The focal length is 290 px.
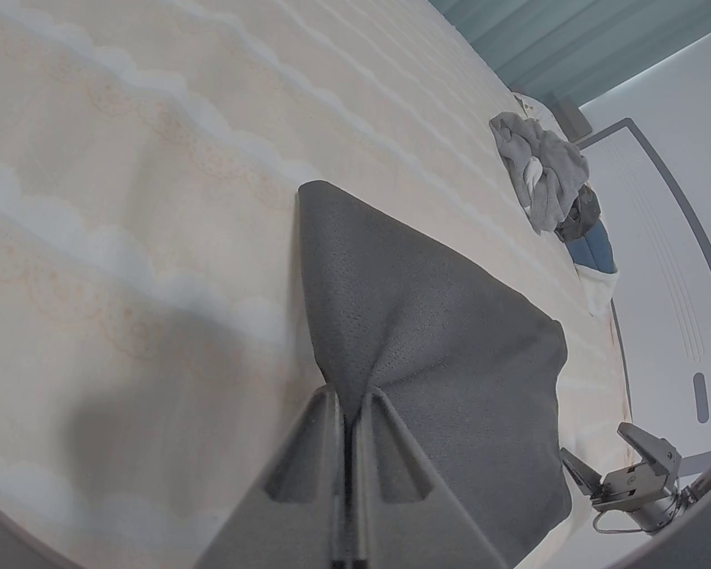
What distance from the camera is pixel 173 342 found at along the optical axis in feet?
0.279

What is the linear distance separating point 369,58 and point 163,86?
0.683 ft

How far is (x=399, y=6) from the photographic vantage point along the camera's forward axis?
1.284ft

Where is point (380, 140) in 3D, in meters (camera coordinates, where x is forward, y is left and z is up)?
(0.192, -0.019, 0.103)

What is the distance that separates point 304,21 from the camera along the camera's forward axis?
17.7 centimetres

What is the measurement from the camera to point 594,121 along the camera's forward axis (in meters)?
1.129

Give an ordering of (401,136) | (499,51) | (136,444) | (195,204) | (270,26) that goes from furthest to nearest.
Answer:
1. (499,51)
2. (401,136)
3. (270,26)
4. (195,204)
5. (136,444)

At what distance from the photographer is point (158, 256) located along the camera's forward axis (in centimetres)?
8.7

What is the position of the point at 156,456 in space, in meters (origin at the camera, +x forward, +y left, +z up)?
(0.072, 0.060, -0.055)

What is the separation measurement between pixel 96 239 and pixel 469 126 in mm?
425

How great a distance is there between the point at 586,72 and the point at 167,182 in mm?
1969

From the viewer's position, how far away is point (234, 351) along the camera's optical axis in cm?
9.8

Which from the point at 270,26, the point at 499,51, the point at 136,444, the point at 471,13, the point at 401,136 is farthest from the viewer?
the point at 499,51

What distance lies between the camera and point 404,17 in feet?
1.239

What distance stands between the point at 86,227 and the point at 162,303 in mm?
36

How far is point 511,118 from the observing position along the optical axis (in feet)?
1.413

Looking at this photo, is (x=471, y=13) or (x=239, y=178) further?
(x=471, y=13)

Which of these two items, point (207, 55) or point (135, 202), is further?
point (207, 55)

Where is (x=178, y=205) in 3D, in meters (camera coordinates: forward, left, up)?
(0.094, 0.066, 0.028)

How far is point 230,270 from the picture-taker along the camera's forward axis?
104mm

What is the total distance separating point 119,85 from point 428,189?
0.682ft

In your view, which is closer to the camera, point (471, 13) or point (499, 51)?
point (471, 13)

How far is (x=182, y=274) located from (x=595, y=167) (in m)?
1.592
